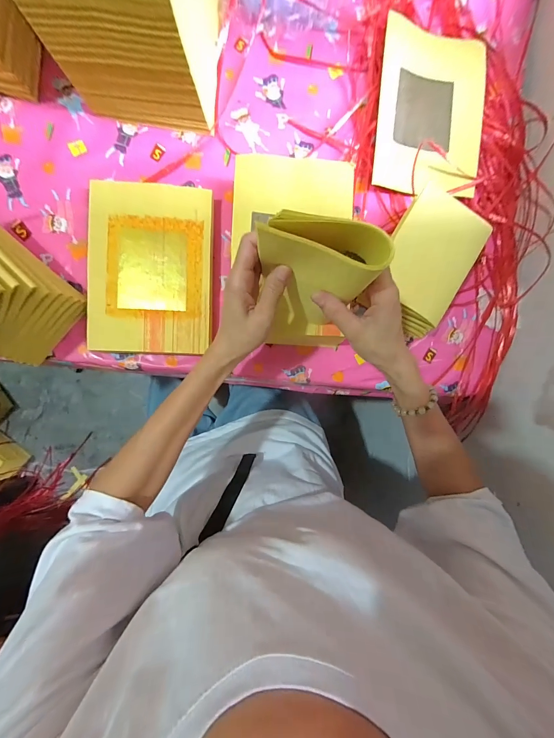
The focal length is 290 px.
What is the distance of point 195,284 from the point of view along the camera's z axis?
42.5 cm

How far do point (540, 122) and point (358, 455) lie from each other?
102.3cm

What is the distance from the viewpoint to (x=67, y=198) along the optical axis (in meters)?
0.45

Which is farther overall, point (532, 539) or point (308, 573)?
point (532, 539)

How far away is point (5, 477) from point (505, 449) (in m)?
1.50

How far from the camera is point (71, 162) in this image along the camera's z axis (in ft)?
1.48

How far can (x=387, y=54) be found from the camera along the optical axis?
0.45m

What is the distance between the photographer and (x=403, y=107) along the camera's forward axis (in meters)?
0.45

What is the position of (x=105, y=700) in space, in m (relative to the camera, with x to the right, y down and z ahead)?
(-0.102, 0.200, 0.162)

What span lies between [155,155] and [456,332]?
0.52 m

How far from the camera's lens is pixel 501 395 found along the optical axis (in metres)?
0.44

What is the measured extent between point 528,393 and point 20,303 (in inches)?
26.18

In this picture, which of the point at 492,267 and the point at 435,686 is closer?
the point at 435,686

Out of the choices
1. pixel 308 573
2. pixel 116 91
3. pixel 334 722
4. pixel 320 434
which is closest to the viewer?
pixel 334 722

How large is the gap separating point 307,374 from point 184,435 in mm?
199

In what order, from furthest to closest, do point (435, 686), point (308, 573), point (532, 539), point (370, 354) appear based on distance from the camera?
point (532, 539) → point (370, 354) → point (308, 573) → point (435, 686)

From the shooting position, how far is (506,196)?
1.480 ft

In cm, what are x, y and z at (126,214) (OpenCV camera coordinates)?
(-20.1, -20.2, 42.5)

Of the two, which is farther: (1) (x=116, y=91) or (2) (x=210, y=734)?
(1) (x=116, y=91)

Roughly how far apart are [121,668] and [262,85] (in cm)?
68.0

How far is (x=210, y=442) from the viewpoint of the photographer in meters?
0.58

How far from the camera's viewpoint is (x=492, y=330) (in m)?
0.44

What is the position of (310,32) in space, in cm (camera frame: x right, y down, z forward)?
(5.2, -48.8, 47.7)
